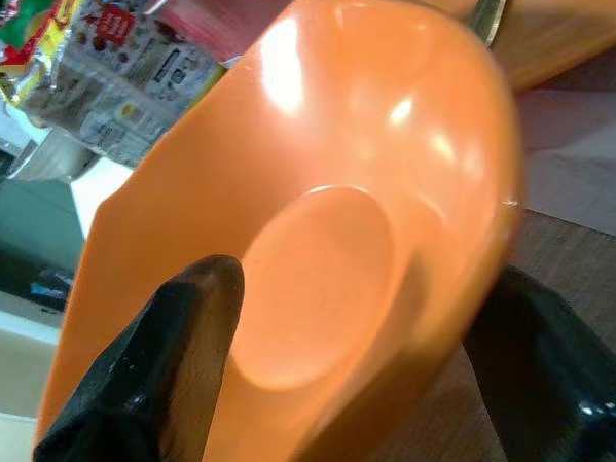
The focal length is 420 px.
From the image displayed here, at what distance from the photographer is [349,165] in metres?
0.17

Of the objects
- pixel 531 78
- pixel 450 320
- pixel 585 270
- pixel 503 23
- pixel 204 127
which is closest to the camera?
pixel 450 320

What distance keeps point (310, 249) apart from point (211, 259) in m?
0.07

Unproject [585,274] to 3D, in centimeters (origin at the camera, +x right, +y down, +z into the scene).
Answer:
(7.2, 1.1, 10.7)

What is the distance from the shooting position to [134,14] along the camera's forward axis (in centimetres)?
32.9

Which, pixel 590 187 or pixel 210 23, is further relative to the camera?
pixel 210 23

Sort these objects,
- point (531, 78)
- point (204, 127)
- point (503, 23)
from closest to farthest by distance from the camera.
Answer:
1. point (531, 78)
2. point (503, 23)
3. point (204, 127)

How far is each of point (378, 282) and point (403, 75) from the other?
66 millimetres

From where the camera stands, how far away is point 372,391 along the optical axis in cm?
6.8

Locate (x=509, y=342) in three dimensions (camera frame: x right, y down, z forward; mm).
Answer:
(36, 20, 75)

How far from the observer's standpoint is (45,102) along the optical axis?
0.34m

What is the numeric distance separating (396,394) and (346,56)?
120mm

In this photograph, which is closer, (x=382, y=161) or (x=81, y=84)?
(x=382, y=161)

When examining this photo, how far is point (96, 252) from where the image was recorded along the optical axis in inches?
7.98

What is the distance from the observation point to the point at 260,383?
6.31 inches

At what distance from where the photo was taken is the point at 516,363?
0.07 metres

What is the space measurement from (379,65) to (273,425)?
12.7 centimetres

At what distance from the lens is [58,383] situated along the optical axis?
0.16 meters

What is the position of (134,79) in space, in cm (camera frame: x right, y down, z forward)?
(-14.3, -12.5, 35.1)

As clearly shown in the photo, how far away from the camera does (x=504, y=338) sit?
0.253ft

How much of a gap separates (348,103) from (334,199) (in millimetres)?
40

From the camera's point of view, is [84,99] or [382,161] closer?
[382,161]

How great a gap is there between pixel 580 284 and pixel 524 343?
50mm
